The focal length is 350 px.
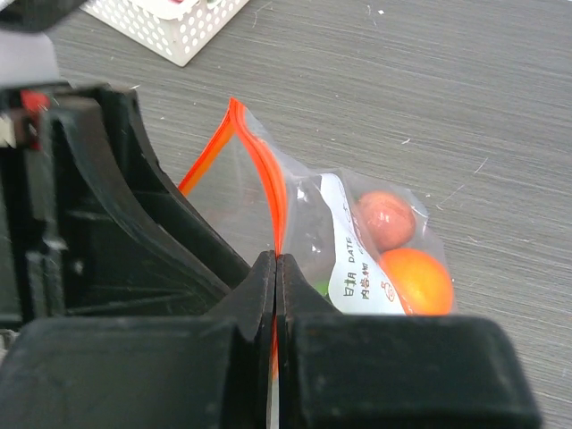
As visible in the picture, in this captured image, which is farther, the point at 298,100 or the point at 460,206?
the point at 298,100

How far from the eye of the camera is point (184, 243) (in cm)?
17.9

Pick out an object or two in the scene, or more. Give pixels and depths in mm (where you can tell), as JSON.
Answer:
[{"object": "white label", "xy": [353, 259]}, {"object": "peach-brown fruit", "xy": [386, 219], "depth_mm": 329}, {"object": "zip-top bag", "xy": [308, 210]}, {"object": "orange fruit", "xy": [416, 279], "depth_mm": 286}]

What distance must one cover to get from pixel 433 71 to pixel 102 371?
0.52m

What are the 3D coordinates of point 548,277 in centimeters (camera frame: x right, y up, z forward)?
(28.5, -6.3, 37.0)

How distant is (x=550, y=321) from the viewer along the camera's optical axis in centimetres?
35.4

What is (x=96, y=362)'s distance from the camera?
0.03 meters

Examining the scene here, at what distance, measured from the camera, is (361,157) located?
41.0 cm

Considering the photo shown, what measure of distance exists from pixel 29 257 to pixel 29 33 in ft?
0.26

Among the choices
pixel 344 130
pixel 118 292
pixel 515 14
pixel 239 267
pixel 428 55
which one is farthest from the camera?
pixel 515 14

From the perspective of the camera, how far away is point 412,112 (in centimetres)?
43.5

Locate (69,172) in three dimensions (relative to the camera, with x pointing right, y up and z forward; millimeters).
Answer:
(-69, 15, 114)

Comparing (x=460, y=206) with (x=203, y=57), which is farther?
(x=203, y=57)

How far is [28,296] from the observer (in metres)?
0.13

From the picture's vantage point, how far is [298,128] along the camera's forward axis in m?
0.42

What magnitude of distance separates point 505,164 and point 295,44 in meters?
0.30

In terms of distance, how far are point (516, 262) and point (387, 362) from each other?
1.381 ft

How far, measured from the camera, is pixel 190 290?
0.15 m
